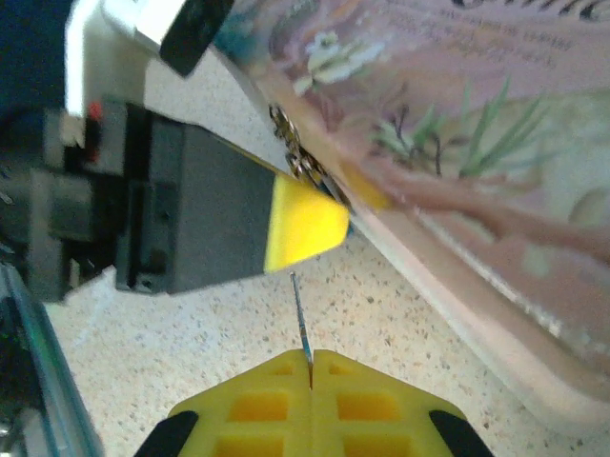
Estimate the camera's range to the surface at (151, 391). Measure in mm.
262 mm.

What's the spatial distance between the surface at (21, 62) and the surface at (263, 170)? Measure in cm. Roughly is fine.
That's roughly 65 cm.

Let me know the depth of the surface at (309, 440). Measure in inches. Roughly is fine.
The surface at (309, 440) sits about 2 in away.

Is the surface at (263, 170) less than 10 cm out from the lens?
No.

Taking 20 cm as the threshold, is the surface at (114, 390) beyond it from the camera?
Yes.

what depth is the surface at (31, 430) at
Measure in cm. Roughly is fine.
32 cm or so.

